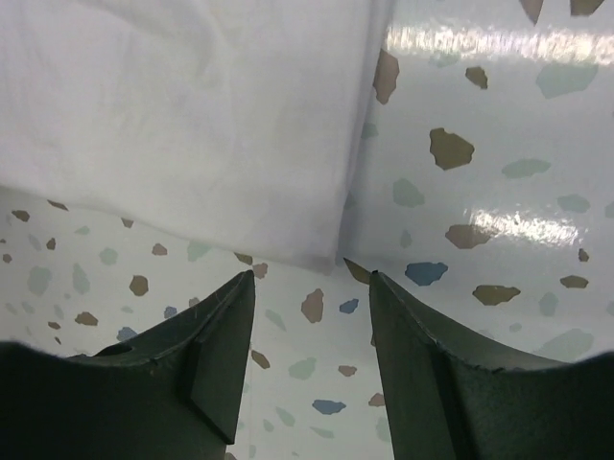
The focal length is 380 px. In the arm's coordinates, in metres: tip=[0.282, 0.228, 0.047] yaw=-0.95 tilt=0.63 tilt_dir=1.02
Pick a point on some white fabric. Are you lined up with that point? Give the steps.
White fabric: pixel (201, 120)
Spot straight below the gripper: (330, 254)
Error right in the image ≈ -0.061 m
Error up in the image ≈ 0.061 m
Image right, in the arm's axes = (cos(yaw), sin(yaw)) = (cos(-0.95), sin(-0.95)) = (0.582, -0.813)
Image up, in the arm's axes = (-sin(yaw), cos(yaw)) = (0.813, 0.582)
Move = error right × image right + error up × image up = -0.061 × (0.582, -0.813) + 0.061 × (0.813, 0.582) = (0.014, 0.085) m
New position = tip + move = (0.282, 0.228) + (0.014, 0.085) = (0.296, 0.313) m
Distance to move = √(0.014² + 0.085²) = 0.086 m
Lined up (within 0.02 m)? 0.086 ≥ 0.02, so no
